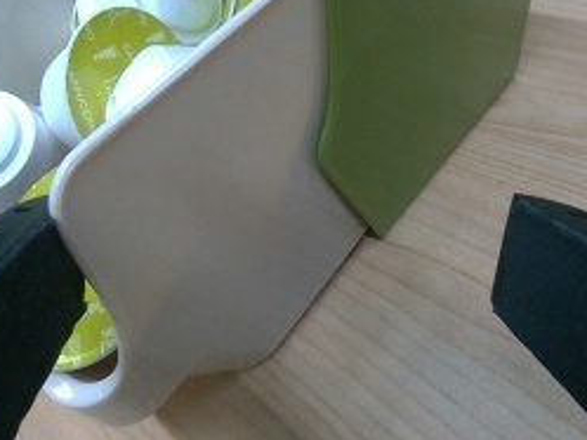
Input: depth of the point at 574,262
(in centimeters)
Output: It's about 7.9 centimeters away.
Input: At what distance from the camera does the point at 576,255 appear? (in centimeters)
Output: 7.9 centimeters, roughly.
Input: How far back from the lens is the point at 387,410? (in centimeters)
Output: Depth: 15.9 centimeters.
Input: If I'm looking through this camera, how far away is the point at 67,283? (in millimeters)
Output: Approximately 78 millimeters.
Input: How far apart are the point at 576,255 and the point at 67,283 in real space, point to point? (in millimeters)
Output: Roughly 77 millimeters.
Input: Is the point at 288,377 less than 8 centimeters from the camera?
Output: no
